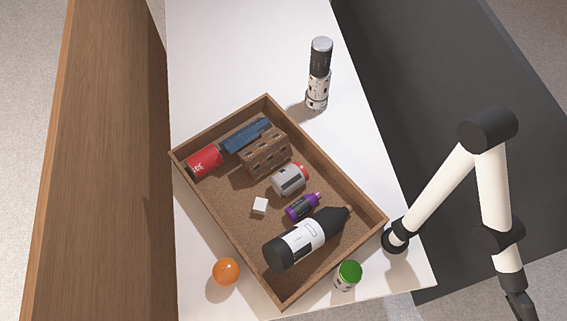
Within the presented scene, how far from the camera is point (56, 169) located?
0.753 metres

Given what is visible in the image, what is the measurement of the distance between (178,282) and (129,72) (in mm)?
826

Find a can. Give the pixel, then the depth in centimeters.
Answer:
(320, 56), 107.3 centimeters

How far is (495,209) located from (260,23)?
4.076 ft

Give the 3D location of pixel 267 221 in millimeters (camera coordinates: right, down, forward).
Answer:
(-49, 190, 1111)

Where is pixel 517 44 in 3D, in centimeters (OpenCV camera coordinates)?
(156.7, -77.6, 238.8)

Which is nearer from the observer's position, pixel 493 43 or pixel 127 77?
pixel 493 43

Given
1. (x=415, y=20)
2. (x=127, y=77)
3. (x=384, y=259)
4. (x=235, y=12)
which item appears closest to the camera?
(x=384, y=259)

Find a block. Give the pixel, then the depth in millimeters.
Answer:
[260,205], 1103 millimeters

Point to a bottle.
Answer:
(304, 237)

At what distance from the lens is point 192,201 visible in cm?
114.8

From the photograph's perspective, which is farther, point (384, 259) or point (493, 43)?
point (384, 259)

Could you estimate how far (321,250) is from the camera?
1067mm

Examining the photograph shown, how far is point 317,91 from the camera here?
120.6 cm

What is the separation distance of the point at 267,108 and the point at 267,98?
5.9 centimetres

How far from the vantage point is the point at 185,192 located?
3.815ft

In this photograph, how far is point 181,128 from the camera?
1286 millimetres

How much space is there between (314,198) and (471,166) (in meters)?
0.539

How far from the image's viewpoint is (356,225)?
110.5cm

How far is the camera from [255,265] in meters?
1.047
